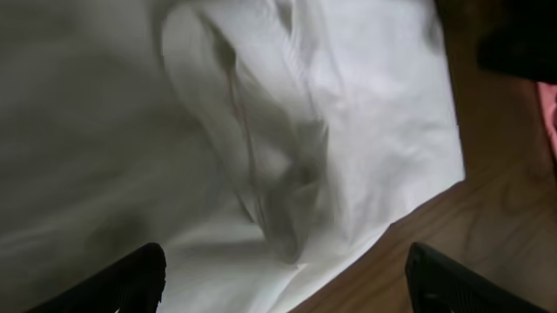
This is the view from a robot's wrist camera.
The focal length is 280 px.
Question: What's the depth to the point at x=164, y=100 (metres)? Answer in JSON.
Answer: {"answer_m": 0.115}

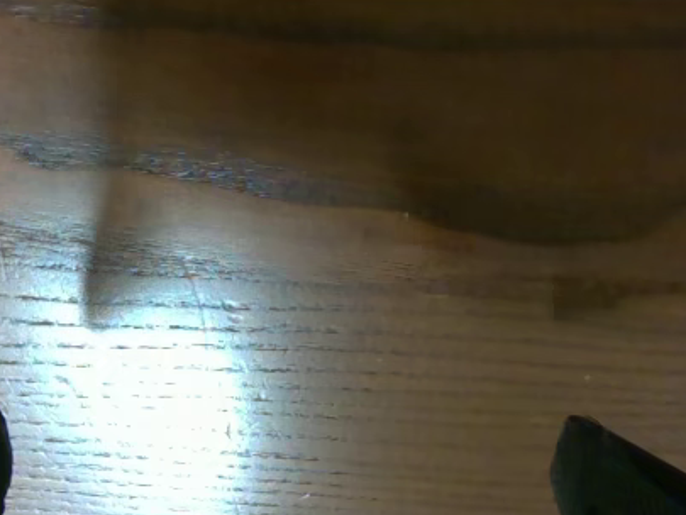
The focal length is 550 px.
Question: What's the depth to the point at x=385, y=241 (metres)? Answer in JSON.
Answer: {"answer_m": 0.114}

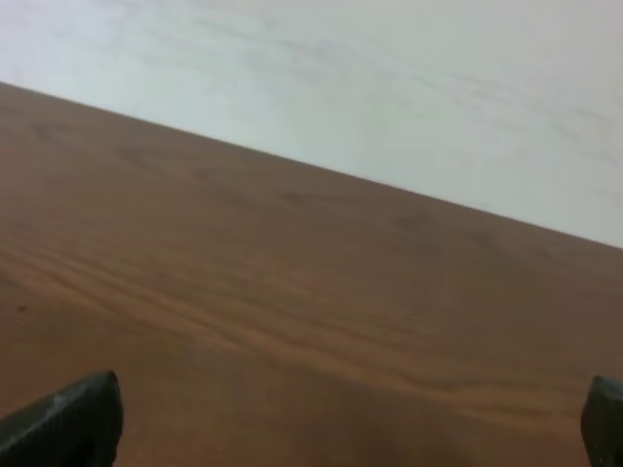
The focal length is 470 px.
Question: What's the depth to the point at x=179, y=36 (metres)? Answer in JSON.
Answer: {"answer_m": 0.593}

